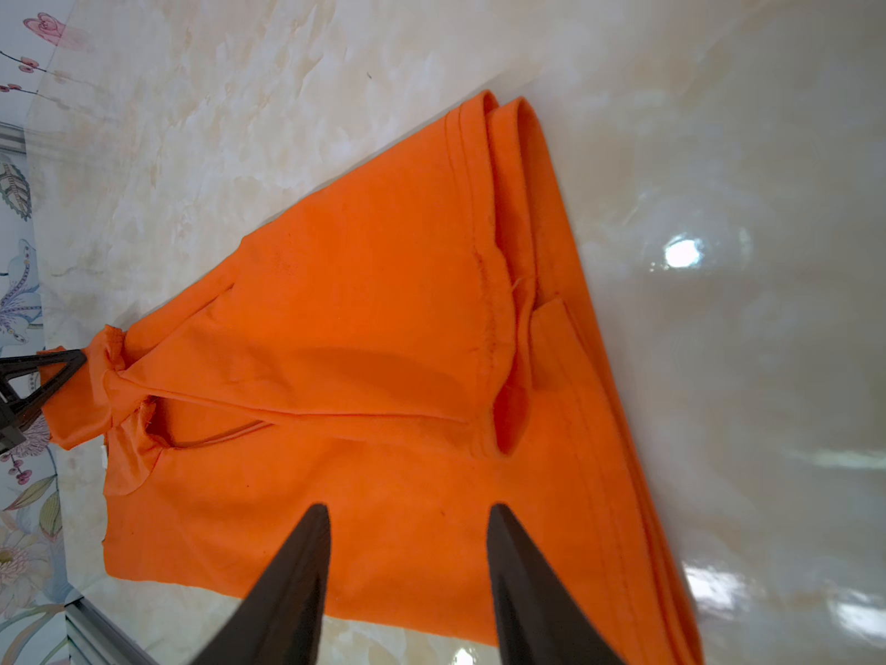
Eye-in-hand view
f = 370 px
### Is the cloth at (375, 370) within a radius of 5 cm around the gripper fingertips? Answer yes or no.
no

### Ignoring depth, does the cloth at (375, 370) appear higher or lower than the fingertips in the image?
higher

